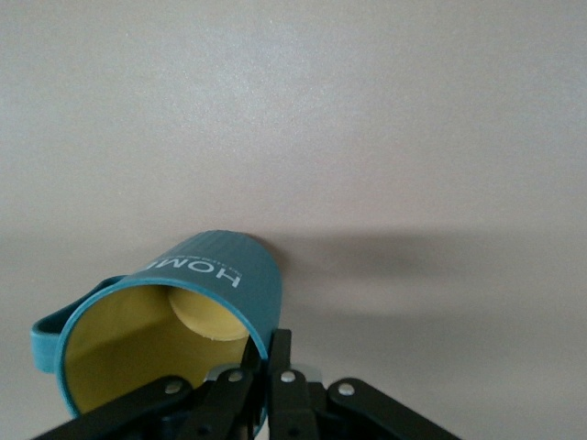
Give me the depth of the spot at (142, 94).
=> about 222 millimeters
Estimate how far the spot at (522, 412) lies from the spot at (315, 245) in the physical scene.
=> about 182 millimeters
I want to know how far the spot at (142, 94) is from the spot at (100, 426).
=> about 191 millimeters
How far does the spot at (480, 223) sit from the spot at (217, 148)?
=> about 171 millimeters
